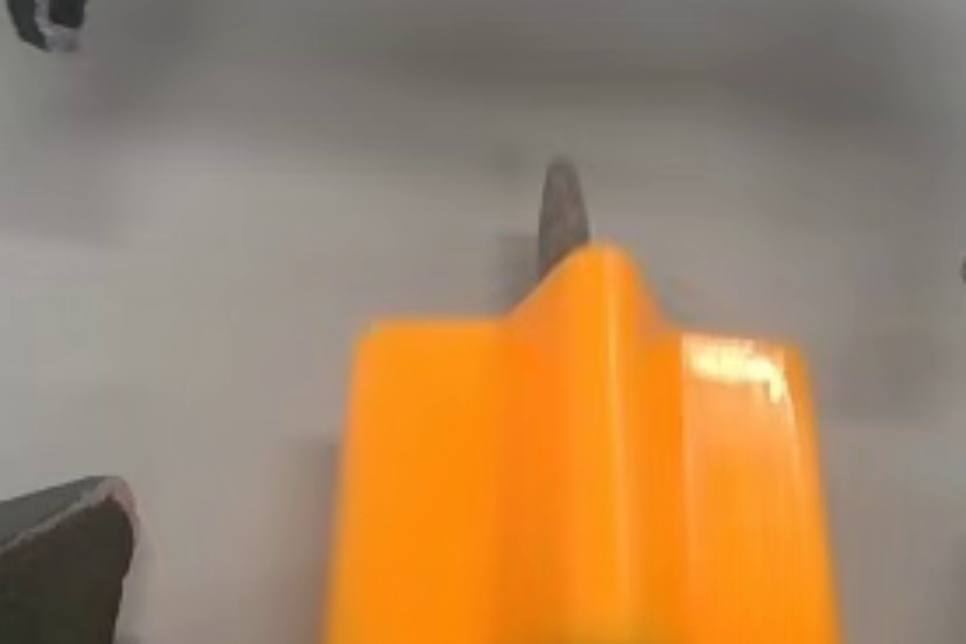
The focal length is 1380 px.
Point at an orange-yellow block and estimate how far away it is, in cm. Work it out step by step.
Pixel: (579, 512)
Endpoints: (337, 523), (824, 523)
Apparent span = 824 − 337 = 487 px
Physical span ≈ 3.1 cm
Distance = focal length × physical span / apparent span = 1380 × 3.1 / 487 = 8.8 cm
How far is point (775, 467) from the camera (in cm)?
9.0
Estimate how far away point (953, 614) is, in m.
0.111
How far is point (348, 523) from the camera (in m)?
0.089
